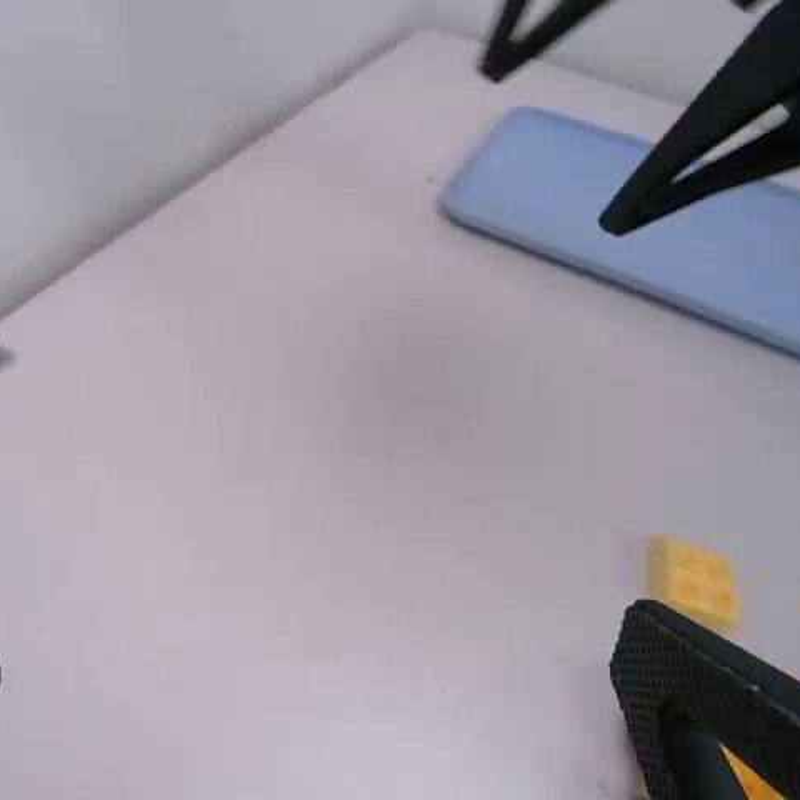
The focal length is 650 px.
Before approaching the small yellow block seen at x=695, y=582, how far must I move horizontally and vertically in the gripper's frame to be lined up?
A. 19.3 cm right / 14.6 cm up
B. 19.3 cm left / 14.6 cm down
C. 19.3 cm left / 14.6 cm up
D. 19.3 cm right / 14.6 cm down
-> D
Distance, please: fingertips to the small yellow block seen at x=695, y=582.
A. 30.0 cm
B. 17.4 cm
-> A
